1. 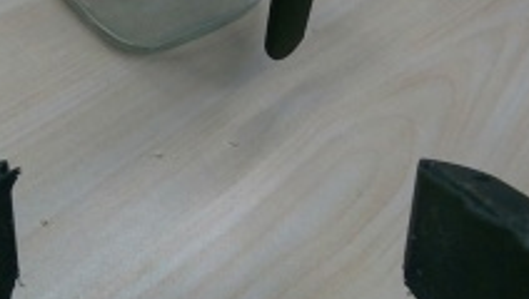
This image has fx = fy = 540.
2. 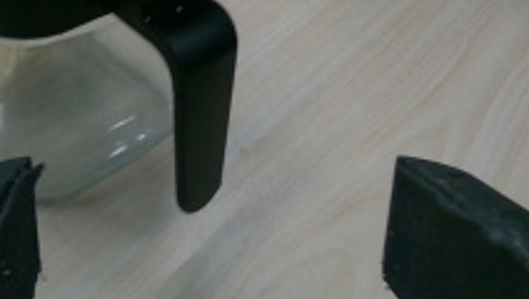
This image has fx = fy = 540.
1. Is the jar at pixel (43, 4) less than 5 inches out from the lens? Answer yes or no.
yes
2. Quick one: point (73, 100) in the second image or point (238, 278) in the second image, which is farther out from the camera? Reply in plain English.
Point (73, 100) in the second image is farther.
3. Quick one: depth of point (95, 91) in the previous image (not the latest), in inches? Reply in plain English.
Roughly 7 inches from the viewpoint.
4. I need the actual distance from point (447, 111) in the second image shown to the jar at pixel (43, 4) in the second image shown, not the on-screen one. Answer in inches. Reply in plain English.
I get 7 inches.
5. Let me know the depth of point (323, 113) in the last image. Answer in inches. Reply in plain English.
9 inches or so.
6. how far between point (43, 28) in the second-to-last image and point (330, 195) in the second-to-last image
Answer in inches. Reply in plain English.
That's roughly 5 inches.
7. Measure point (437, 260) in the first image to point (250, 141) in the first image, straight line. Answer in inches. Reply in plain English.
It's about 4 inches.
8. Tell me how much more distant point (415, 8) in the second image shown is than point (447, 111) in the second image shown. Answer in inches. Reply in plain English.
It's 2 inches deeper.
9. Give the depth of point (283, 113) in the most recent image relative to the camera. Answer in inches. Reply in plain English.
About 8 inches from the camera.
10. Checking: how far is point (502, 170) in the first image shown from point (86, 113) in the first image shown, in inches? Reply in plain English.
Close to 5 inches.
